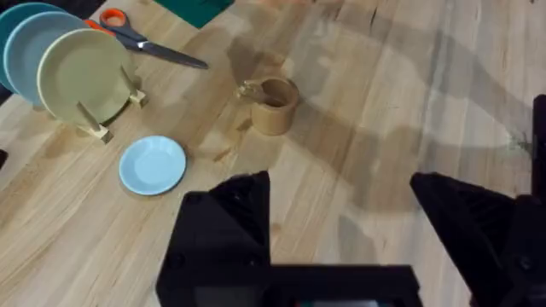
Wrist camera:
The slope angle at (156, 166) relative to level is 0 degrees.
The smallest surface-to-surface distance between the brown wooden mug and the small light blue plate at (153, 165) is 0.094 m.
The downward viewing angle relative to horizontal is 63 degrees.
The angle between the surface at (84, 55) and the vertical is 11 degrees.
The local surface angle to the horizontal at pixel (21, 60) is 81 degrees.
